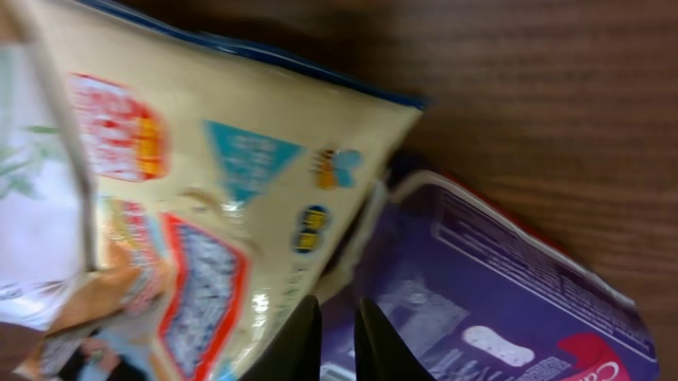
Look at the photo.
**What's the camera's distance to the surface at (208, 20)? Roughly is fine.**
14 centimetres

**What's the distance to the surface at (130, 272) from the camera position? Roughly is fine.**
17 centimetres

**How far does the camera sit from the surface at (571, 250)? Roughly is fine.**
18 centimetres

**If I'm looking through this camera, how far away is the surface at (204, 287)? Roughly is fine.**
15 centimetres

